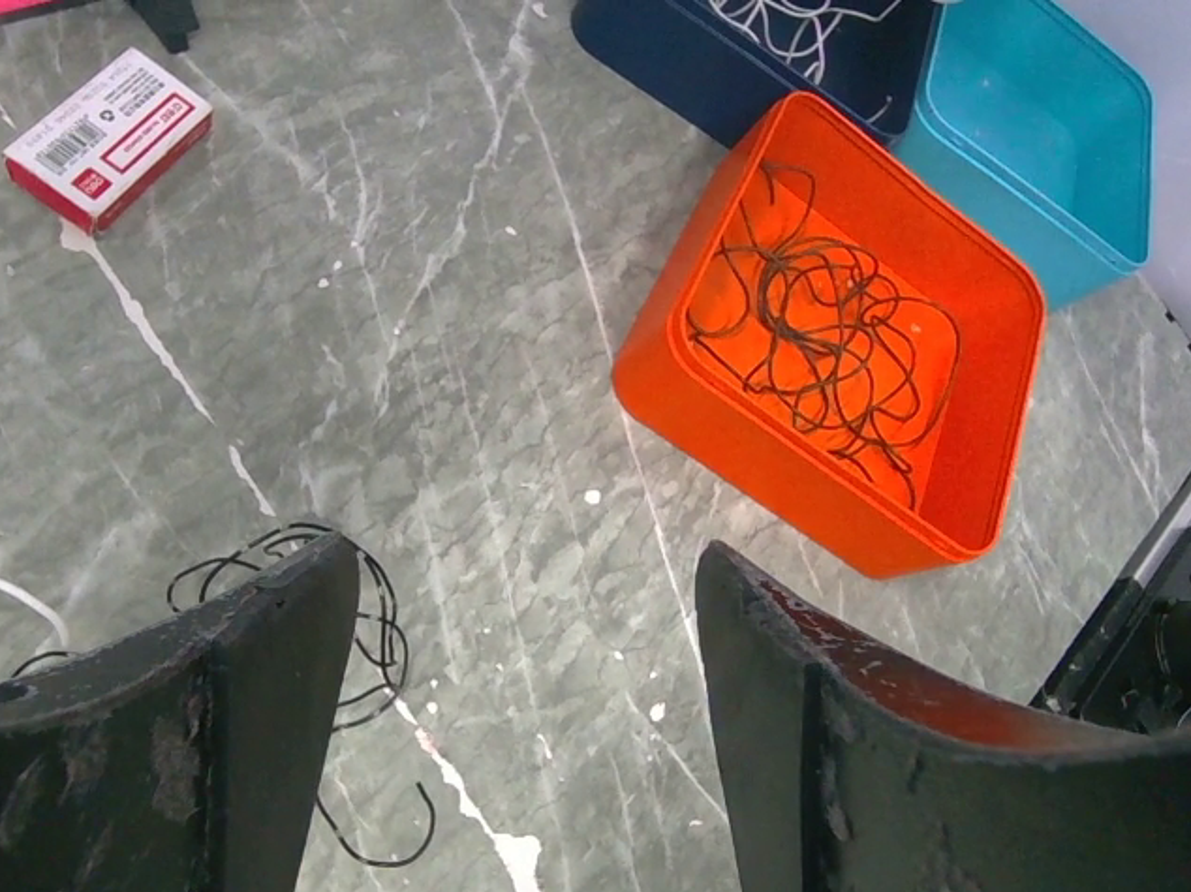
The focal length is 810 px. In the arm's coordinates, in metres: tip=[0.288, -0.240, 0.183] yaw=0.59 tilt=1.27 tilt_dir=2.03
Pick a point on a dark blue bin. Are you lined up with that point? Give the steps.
Dark blue bin: pixel (667, 42)
Going straight down, the gripper lands at: (362, 654)
Gap right in the image ≈ 0.117 m
Gap up in the image ≈ 0.308 m
Image right, in the arm's axes = (cos(yaw), sin(yaw)) = (cos(0.59), sin(0.59)) = (0.831, 0.556)
Image up, in the arm's axes = (-sin(yaw), cos(yaw)) = (-0.556, 0.831)
Move = gap right * image right + gap up * image up = 0.117 * (0.831, 0.556) + 0.308 * (-0.556, 0.831) = (-0.074, 0.321) m
Goal = tip + move = (0.288, -0.240) + (-0.074, 0.321) = (0.214, 0.081) m
Length of the move = sqrt((-0.074)^2 + 0.321^2) = 0.329 m
Lined up (within 0.02 m)? 0.329 >= 0.02, so no
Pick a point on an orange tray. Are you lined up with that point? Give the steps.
Orange tray: pixel (838, 498)
Going straight down, the gripper lands at: (362, 654)
Gap right in the image ≈ 0.193 m
Gap up in the image ≈ 0.074 m
Image right, in the arm's axes = (cos(yaw), sin(yaw)) = (cos(0.59), sin(0.59)) = (0.831, 0.556)
Image up, in the arm's axes = (-sin(yaw), cos(yaw)) = (-0.556, 0.831)
Move = gap right * image right + gap up * image up = 0.193 * (0.831, 0.556) + 0.074 * (-0.556, 0.831) = (0.119, 0.169) m
Goal = tip + move = (0.288, -0.240) + (0.119, 0.169) = (0.407, -0.071) m
Length of the move = sqrt(0.119^2 + 0.169^2) = 0.207 m
Lined up (within 0.02 m)? 0.207 >= 0.02, so no
